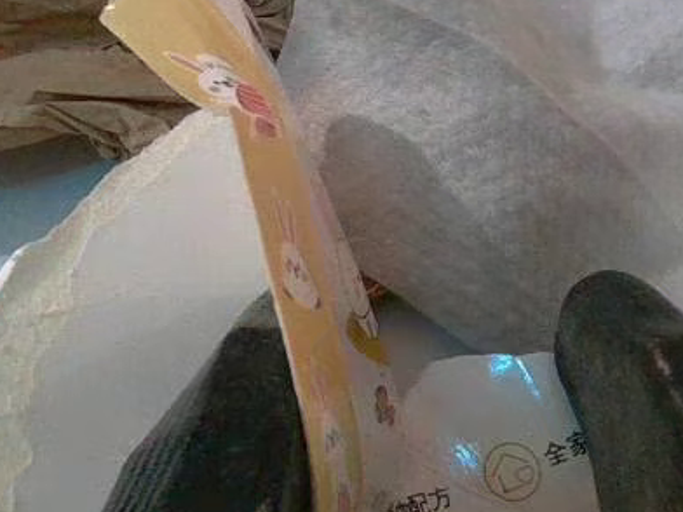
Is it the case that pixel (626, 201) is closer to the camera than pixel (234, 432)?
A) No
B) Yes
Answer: A
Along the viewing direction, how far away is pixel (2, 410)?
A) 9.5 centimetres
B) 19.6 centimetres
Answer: A
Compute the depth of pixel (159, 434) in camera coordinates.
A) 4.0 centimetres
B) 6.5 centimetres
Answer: B
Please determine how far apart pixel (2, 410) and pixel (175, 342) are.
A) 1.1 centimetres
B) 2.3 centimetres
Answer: B
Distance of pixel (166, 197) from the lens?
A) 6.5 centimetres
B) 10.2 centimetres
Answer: B
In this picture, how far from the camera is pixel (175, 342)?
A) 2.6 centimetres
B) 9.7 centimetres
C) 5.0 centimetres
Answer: B
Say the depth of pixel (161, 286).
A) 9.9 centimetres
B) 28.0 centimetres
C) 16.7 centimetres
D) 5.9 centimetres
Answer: A
